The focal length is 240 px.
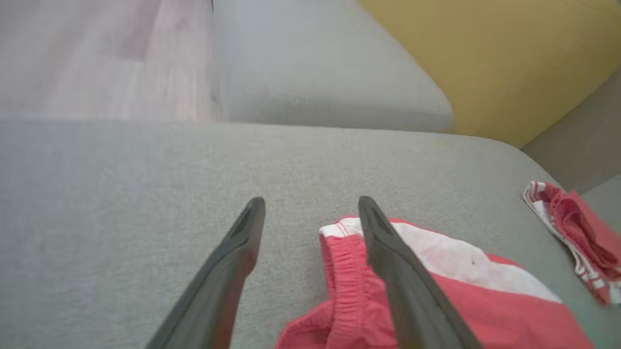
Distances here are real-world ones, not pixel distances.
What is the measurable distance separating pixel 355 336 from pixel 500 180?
0.39 m

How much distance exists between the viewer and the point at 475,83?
2.035 feet

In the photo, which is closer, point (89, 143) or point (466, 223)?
point (89, 143)

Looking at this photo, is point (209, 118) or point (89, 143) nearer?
point (89, 143)

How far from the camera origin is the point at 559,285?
0.27 meters

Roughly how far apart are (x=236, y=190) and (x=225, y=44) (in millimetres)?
547

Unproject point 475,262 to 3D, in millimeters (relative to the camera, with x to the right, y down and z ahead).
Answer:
(140, 66, 197)

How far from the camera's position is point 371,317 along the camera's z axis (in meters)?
0.14

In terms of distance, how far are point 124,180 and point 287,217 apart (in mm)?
140

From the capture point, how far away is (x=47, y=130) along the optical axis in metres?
0.21

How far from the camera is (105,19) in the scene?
0.94 m

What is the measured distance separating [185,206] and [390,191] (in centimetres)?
21.1

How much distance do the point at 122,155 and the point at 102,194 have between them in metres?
0.05

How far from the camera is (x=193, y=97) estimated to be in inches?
32.40

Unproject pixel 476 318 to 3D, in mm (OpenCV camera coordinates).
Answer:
(108, 87, 150)

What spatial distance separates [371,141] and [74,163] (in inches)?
13.08

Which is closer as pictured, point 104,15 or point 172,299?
point 172,299

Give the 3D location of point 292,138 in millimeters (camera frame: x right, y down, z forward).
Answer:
(-22, -58, 299)

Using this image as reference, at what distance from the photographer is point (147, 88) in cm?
78.2

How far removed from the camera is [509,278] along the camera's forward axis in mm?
197

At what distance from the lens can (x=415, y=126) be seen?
0.56 m

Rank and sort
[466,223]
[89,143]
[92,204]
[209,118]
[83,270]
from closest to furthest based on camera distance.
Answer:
1. [83,270]
2. [92,204]
3. [89,143]
4. [466,223]
5. [209,118]

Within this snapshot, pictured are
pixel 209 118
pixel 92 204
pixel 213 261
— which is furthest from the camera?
pixel 209 118
